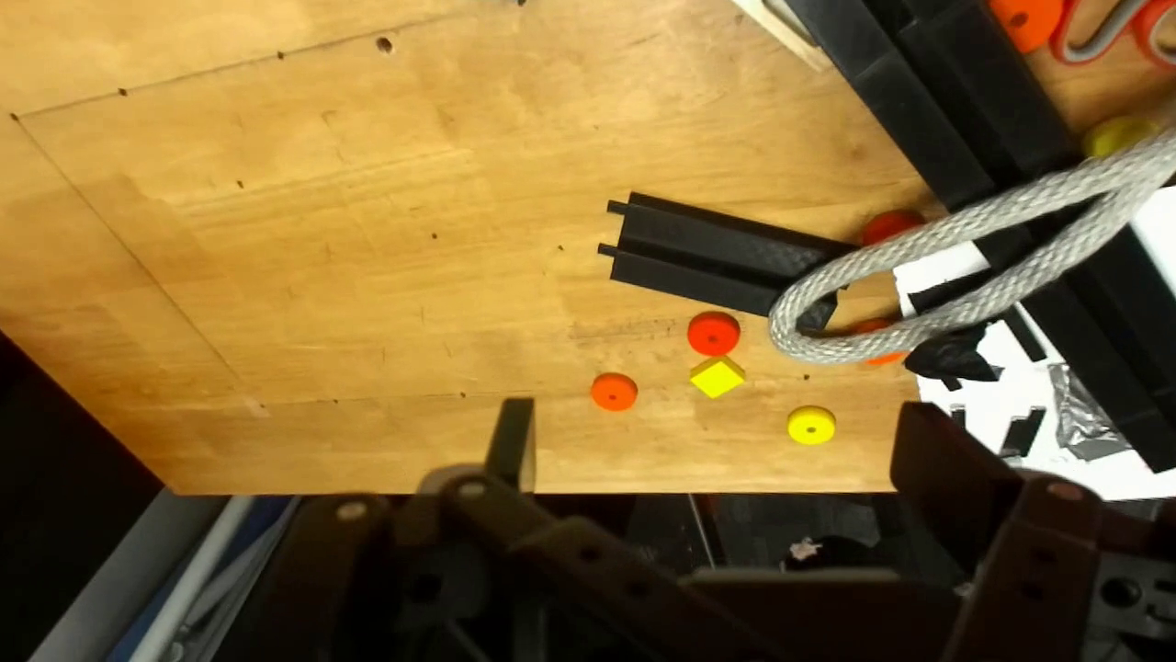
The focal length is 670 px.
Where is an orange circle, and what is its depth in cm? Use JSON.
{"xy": [613, 391], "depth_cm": 54.8}
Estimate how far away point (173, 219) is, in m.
0.528
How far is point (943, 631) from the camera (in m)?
0.085
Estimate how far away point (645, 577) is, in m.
0.086
